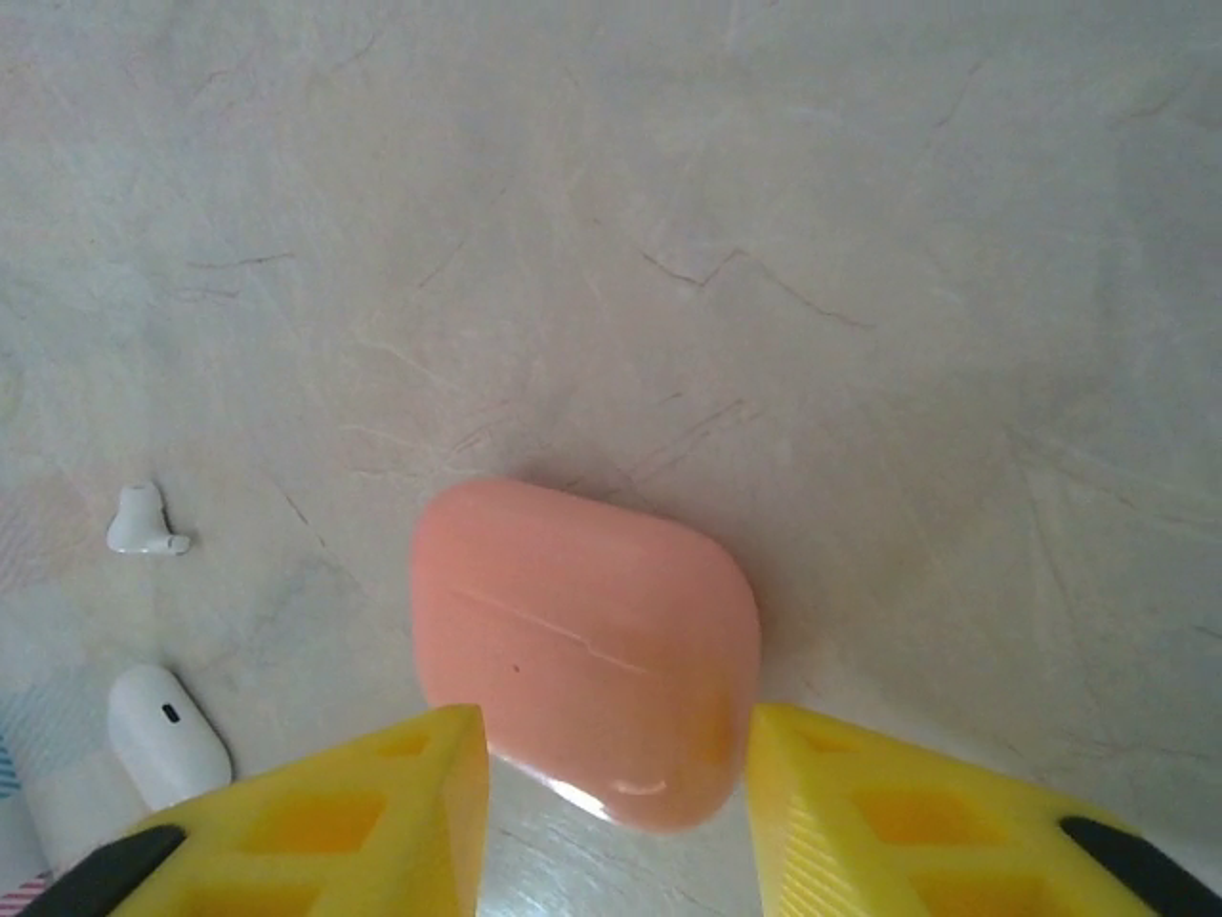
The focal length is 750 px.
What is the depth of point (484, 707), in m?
0.115
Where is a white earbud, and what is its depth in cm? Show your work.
Position in the image: (138, 530)
Edge pixels: (148, 552), (150, 483)
Size in the image = √((150 - 148)² + (552 - 483)²) = 69 px
Real size ≈ 2.1 cm
Distance = focal length × real size / size in the image = 750 × 2.1 / 69 = 22.8 cm
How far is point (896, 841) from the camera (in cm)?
7.1
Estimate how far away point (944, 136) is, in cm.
7.5
